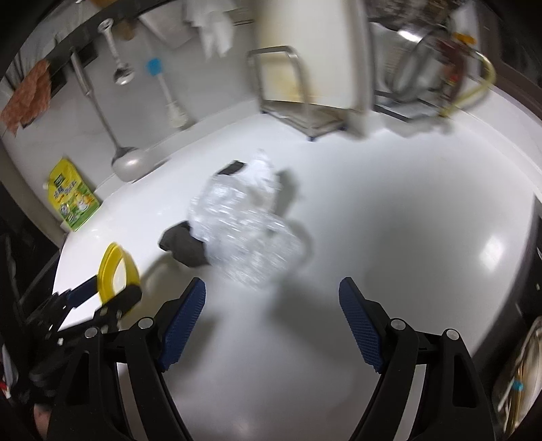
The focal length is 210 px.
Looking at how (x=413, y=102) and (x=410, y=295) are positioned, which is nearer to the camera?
(x=410, y=295)

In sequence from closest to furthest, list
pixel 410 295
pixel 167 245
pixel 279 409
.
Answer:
pixel 279 409, pixel 410 295, pixel 167 245

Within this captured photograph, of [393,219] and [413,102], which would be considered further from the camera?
[413,102]

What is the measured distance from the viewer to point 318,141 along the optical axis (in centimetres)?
32.4

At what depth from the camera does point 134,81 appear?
0.917ft

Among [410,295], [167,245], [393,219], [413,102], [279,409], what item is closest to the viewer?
[279,409]

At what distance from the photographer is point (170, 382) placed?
5.74 inches

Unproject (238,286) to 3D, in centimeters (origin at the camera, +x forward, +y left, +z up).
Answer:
(19.8, 3.3, -5.4)

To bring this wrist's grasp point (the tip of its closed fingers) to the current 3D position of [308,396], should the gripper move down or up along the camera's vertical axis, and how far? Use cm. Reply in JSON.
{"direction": "down", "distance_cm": 9.3}

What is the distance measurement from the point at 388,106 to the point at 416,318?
0.324 metres

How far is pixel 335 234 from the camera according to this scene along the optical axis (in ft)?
0.688

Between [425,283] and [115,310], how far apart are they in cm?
26.8

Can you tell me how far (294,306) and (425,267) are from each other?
0.135m

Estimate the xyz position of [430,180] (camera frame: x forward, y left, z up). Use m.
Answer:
(0.223, -0.222, 0.072)

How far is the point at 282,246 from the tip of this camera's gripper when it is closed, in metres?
0.070

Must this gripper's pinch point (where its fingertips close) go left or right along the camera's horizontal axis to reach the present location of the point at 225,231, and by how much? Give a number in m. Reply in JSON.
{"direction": "left", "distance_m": 0.045}

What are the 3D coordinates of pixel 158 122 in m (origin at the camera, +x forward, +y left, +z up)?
(0.377, 0.259, 0.248)

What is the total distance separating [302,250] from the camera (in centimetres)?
20.8

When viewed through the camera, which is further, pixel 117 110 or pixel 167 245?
pixel 117 110

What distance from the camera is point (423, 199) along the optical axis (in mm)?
208

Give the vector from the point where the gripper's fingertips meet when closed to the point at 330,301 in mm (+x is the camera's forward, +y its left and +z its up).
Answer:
(41, -50, -25)

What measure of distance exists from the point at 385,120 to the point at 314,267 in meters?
0.309

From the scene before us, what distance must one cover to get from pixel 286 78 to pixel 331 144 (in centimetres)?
14.4

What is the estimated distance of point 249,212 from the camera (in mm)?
196

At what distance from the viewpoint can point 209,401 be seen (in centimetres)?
13.1

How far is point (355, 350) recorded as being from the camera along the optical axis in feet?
0.455

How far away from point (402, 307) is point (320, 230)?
115mm
